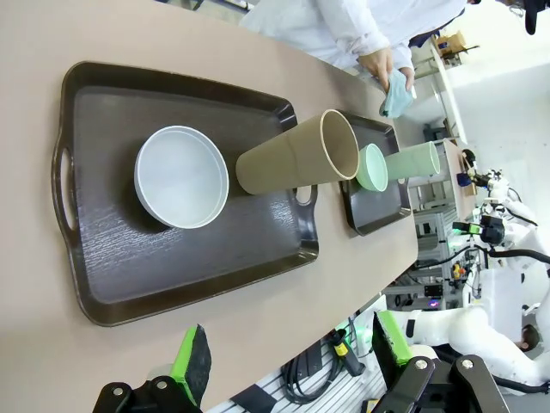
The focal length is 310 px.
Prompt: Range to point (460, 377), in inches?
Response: about 3 inches

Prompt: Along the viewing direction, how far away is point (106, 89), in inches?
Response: about 13 inches

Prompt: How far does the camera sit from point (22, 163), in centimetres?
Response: about 24 centimetres

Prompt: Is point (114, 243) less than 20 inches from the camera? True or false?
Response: true

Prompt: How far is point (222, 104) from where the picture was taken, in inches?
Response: about 19 inches

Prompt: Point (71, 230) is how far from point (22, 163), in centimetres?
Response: about 9 centimetres

